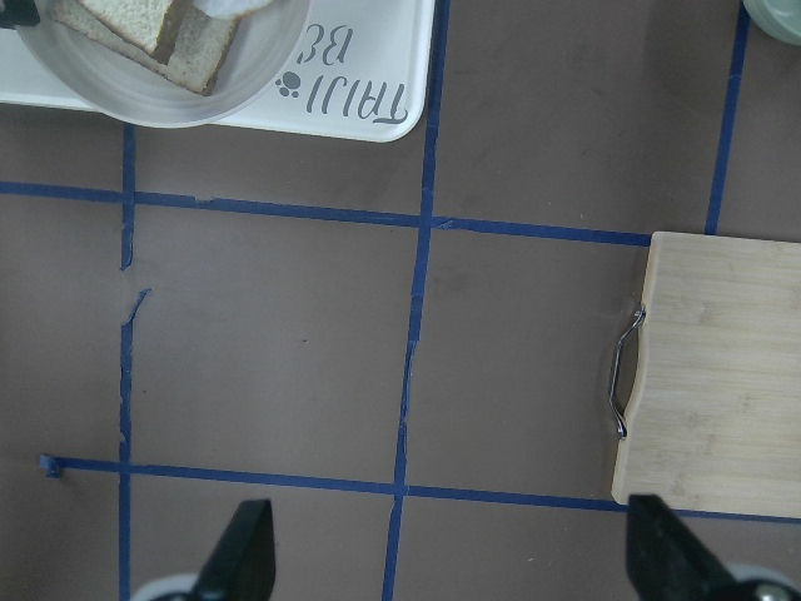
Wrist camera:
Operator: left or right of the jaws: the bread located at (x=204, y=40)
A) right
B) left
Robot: B)
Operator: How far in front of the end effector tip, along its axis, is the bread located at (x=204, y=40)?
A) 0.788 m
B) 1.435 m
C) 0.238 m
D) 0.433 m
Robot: C)
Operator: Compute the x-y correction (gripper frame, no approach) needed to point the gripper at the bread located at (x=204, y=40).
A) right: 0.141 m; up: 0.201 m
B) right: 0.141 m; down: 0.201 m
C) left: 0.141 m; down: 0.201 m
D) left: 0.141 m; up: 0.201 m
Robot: D)
